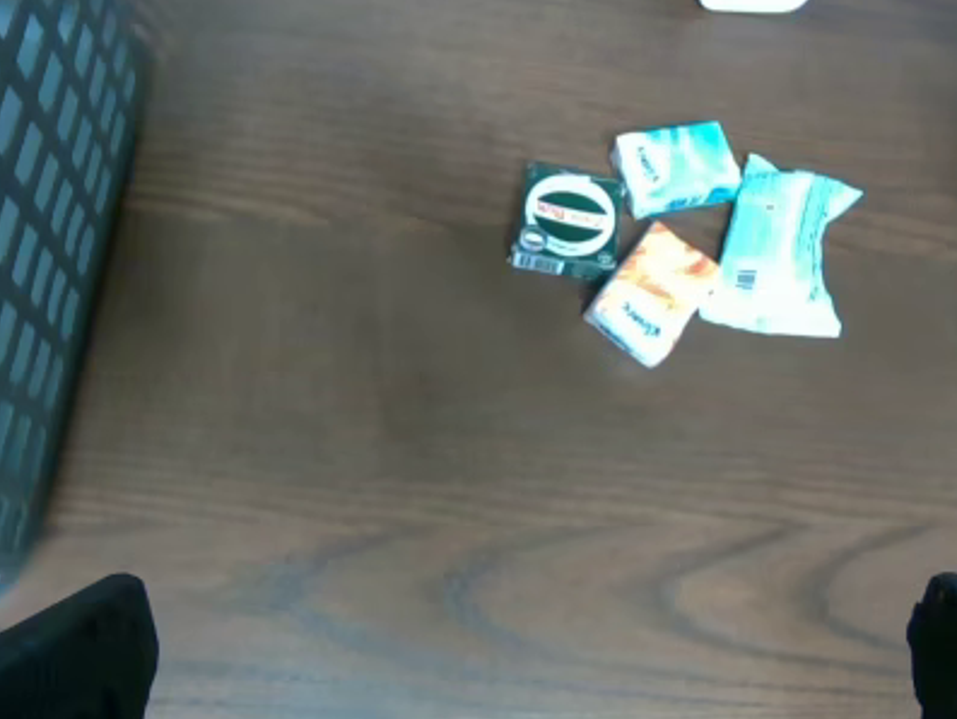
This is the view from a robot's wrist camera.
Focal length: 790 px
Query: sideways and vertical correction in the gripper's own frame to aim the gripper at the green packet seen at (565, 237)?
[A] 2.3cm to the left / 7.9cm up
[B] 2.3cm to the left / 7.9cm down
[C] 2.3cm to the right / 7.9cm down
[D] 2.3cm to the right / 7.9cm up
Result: [C]
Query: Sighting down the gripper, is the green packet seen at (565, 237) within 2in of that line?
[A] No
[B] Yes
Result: [A]
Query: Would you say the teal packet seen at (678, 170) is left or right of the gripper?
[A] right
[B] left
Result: [A]
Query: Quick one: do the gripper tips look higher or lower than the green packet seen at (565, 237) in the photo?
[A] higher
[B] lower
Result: [B]
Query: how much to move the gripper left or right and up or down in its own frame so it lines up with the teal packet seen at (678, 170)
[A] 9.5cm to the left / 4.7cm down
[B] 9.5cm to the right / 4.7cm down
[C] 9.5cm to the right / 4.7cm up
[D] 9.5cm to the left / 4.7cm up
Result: [B]
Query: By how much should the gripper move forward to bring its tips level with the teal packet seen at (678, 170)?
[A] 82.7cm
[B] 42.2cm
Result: [B]
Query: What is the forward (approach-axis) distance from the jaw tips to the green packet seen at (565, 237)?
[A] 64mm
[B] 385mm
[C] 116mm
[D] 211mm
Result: [B]
